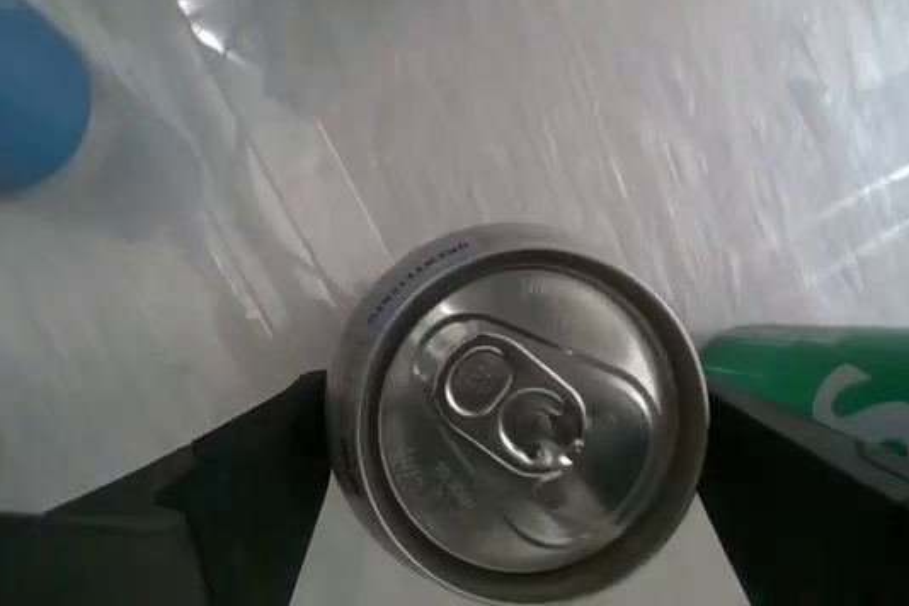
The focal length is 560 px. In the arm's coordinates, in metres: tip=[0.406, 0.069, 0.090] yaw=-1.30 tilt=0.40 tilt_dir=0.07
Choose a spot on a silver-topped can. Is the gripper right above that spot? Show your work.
Silver-topped can: at (528, 411)
Spot straight below the gripper: (515, 396)
Error right in the picture ≈ -0.002 m
Error up in the picture ≈ 0.001 m
Picture right, in the arm's axes = (cos(yaw), sin(yaw)) = (cos(-1.30), sin(-1.30)) = (0.267, -0.964)
Picture up, in the arm's axes = (-sin(yaw), cos(yaw)) = (0.964, 0.267)
Move = error right · picture right + error up · picture up = -0.002 · (0.267, -0.964) + 0.001 · (0.964, 0.267) = (0.000, 0.002) m
New position = tip + move = (0.406, 0.069) + (0.000, 0.002) = (0.406, 0.071) m
Length of the move = √(0.000² + 0.002²) = 0.002 m
Lined up (within 0.02 m)? 0.002 < 0.02, so yes
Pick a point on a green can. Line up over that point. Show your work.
Green can: at (858, 402)
Spot straight below the gripper: (515, 396)
Error right in the picture ≈ 0.088 m
Error up in the picture ≈ -0.005 m
Picture right, in the arm's axes = (cos(yaw), sin(yaw)) = (cos(-1.30), sin(-1.30)) = (0.267, -0.964)
Picture up, in the arm's axes = (-sin(yaw), cos(yaw)) = (0.964, 0.267)
Move = error right · picture right + error up · picture up = 0.088 · (0.267, -0.964) + (-0.005) · (0.964, 0.267) = (0.019, -0.086) m
New position = tip + move = (0.406, 0.069) + (0.019, -0.086) = (0.425, -0.017) m
Length of the move = √(0.019² + (-0.086)²) = 0.088 m
Lined up to begin with (within 0.02 m)? 0.088 ≥ 0.02, so no
